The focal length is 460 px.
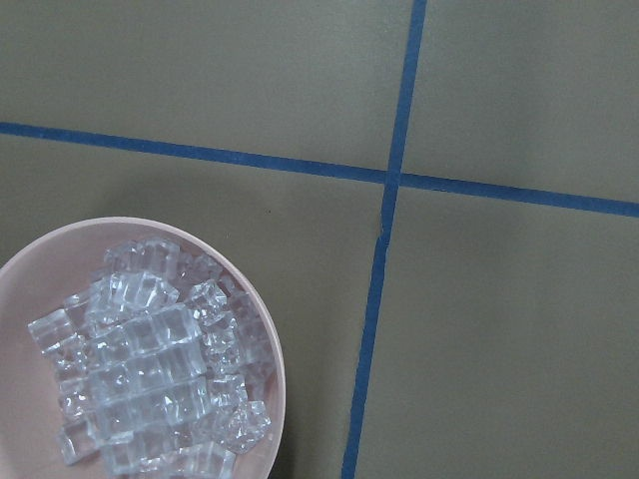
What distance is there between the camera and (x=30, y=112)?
15.13 inches

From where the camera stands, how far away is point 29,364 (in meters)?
0.32

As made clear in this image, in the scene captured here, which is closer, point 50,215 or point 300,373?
point 300,373

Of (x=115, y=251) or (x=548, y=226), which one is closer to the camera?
(x=115, y=251)

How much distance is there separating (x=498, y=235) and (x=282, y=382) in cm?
19.1

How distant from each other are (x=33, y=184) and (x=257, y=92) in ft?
0.66

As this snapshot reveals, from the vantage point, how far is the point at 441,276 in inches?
13.46

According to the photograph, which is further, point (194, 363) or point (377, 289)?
point (377, 289)

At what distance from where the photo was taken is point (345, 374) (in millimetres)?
347

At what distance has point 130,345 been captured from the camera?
0.999ft

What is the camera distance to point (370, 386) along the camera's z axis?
13.57 inches

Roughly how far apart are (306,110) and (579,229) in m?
0.22

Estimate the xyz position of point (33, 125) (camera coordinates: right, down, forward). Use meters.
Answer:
(-0.239, -0.094, 0.384)

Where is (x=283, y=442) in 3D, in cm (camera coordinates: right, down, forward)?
(-2.9, 15.5, 35.0)

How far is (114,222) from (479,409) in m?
0.28

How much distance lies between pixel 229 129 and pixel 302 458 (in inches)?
10.21

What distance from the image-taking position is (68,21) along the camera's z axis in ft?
1.26

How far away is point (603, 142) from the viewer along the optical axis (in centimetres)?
33.2

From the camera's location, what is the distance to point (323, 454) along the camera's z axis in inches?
13.63

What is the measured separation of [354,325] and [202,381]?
116 mm

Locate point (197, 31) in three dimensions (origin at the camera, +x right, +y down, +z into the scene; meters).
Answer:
(-0.099, -0.166, 0.370)
